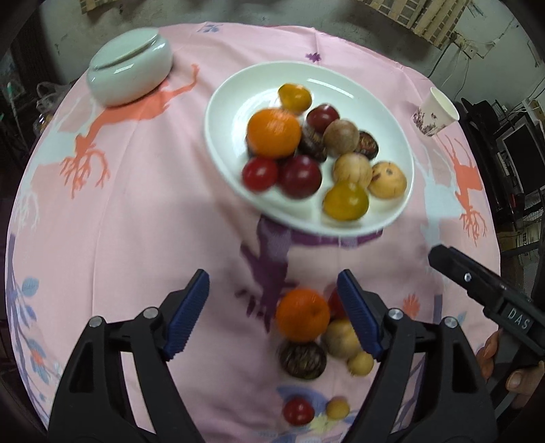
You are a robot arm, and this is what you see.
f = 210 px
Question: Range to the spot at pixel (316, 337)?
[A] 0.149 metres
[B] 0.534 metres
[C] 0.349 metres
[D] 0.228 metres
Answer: A

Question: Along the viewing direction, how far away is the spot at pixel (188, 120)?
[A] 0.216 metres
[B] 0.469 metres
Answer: A

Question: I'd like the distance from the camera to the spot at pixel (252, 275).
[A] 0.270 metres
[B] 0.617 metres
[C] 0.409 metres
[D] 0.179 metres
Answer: D

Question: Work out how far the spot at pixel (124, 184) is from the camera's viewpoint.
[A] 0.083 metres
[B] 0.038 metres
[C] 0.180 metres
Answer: C

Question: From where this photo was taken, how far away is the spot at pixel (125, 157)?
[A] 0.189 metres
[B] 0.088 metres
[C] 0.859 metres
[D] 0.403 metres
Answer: A

